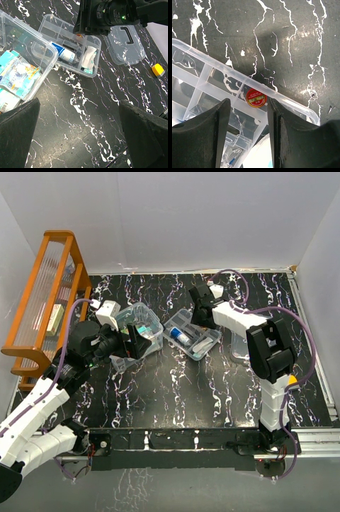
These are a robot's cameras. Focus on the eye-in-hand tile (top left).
What's the distance from my viewpoint to the white tube at pixel (65, 54)?
Answer: 39.7 centimeters from the camera.
Tell me the distance from the camera to the surface at (86, 98).
Answer: 41.7 centimeters from the camera.
Let me know the depth of the wrapped packet at pixel (89, 57).
Answer: Around 44.8 centimeters.
The surface at (17, 126) closer than the lid at pixel (121, 50)? Yes or no?
Answer: yes
How far does the wrapped packet at pixel (89, 57) sit from the white tube at pixel (65, 54)?
Answer: Around 8.8 centimeters, point to point.
what depth is the surface at (62, 22) at
Answer: The depth is 46.2 centimeters.
how far past the surface at (114, 22) is the surface at (155, 53), depth-wise
Answer: 35.0 centimeters behind.
